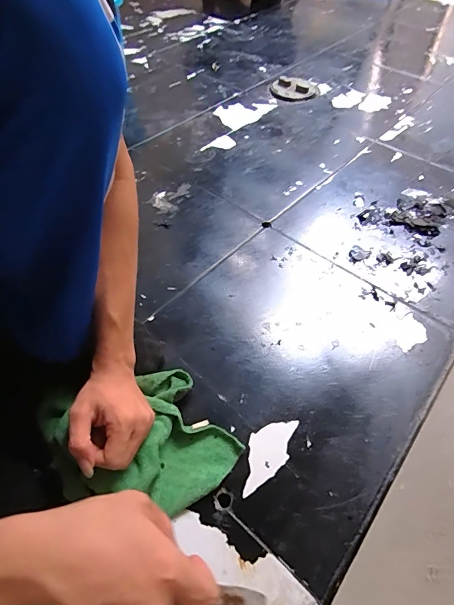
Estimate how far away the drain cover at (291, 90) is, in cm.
107.7
